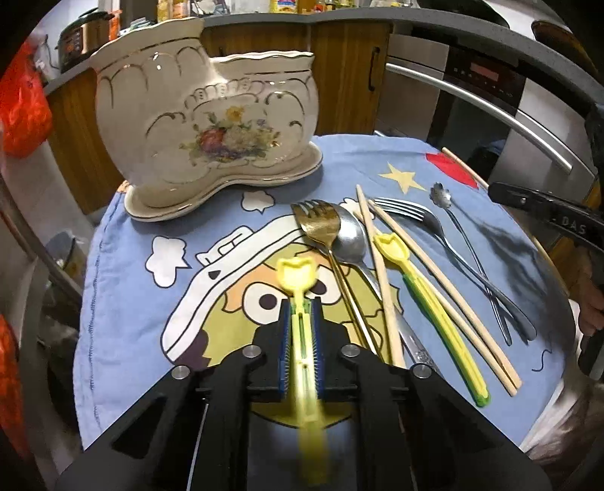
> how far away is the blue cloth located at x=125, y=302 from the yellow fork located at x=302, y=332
11.9 centimetres
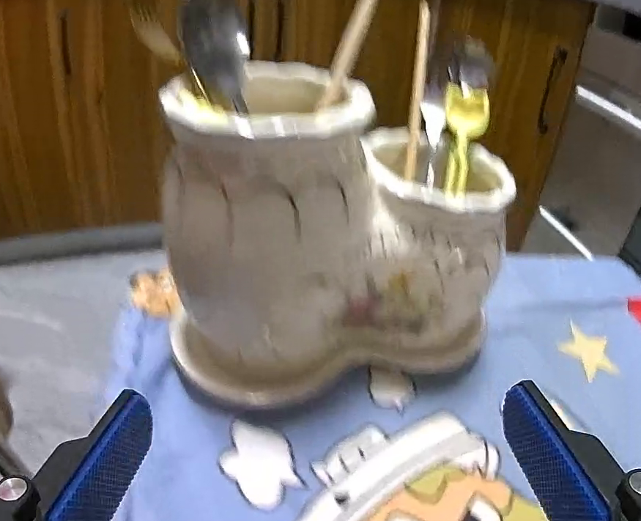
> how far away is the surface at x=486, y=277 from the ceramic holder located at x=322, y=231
9.3 centimetres
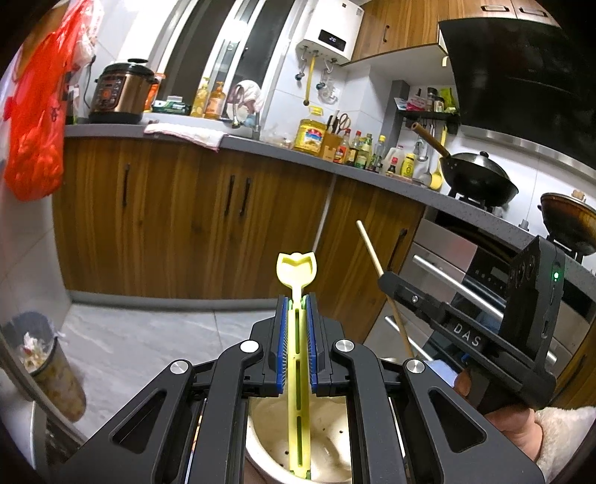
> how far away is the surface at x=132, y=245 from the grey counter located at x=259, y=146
61.8 centimetres
